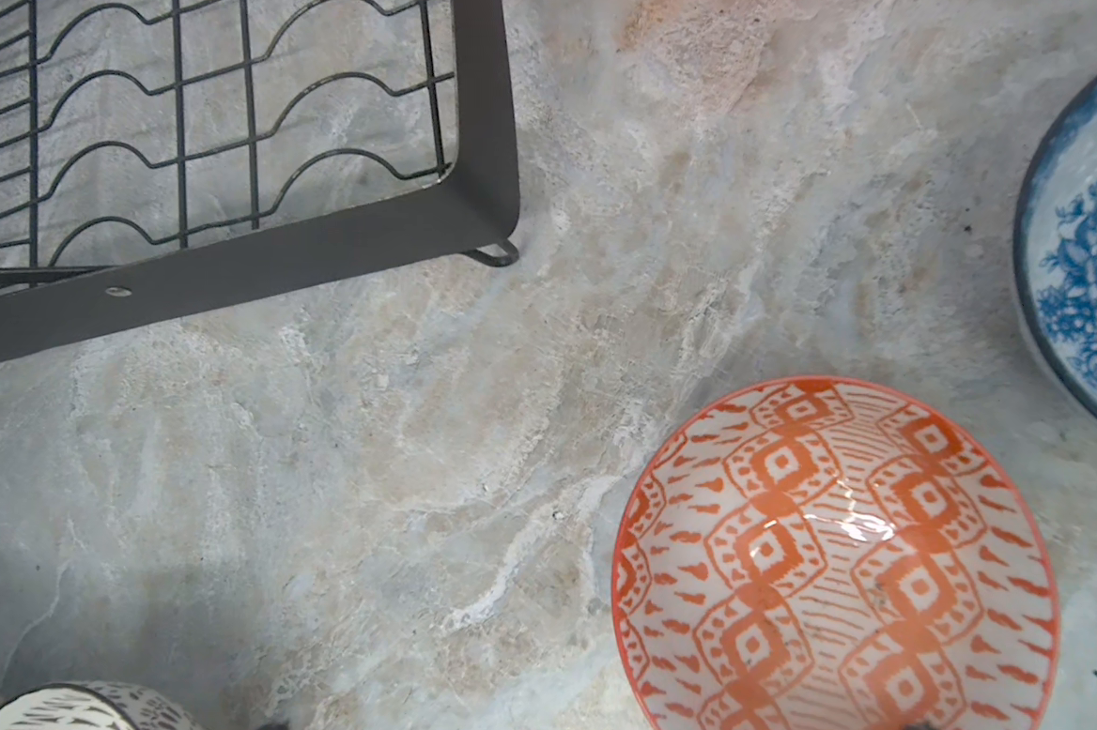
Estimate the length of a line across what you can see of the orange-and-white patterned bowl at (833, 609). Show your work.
Physical size ≈ 11.7 cm
Opposite edges: (642, 711), (1021, 498)
Apparent size = √((1021 − 642)² + (711 − 498)²) = 435 px
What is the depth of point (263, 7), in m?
0.312
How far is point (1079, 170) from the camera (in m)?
0.195
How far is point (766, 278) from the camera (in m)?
0.243
